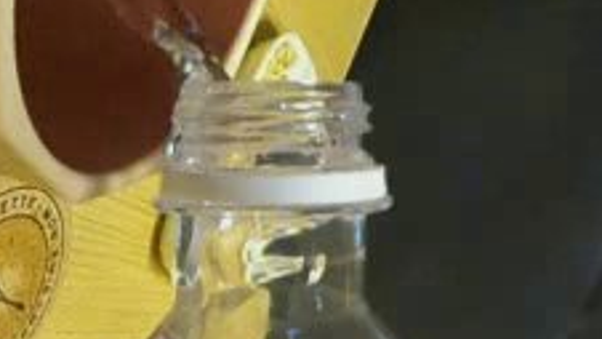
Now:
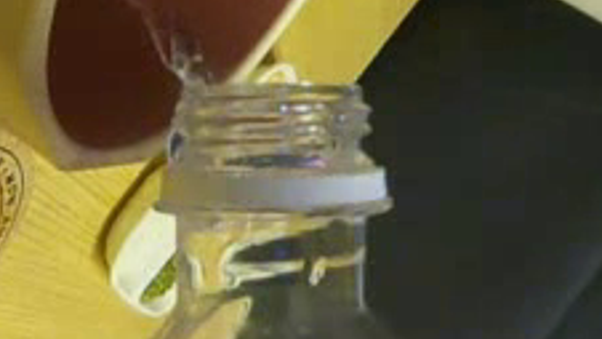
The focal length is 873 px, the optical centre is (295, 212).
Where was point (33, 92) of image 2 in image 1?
[19, 134]
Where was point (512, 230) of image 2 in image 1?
[558, 144]
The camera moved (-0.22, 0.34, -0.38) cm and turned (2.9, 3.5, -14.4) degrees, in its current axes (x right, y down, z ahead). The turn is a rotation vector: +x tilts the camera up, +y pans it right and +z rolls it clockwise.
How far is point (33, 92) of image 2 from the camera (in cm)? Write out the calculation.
Match in image 1: (19, 134)
Lens distortion: too large to triangulate
Depth ≈ 9.2 cm
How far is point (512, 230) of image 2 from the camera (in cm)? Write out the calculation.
Match in image 1: (558, 144)
Lens distortion: too large to triangulate
Depth ≈ 67.7 cm
